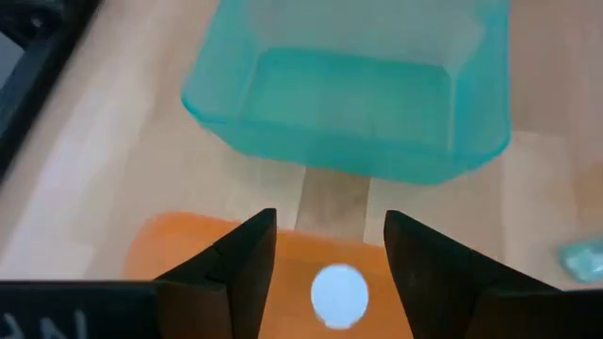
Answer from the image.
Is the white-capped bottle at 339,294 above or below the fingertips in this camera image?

below

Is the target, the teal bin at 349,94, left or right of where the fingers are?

right

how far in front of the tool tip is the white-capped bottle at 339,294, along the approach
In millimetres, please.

16 mm

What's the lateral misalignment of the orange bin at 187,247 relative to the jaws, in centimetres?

7.5 cm left

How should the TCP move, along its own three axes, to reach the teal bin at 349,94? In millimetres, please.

27 mm right / 30 mm up / 164 mm forward

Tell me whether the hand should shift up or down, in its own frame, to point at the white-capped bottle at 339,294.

down

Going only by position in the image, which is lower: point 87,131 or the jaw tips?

the jaw tips

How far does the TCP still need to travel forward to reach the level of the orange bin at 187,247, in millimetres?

48 mm

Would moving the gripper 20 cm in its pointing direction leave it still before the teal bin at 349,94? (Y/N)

N

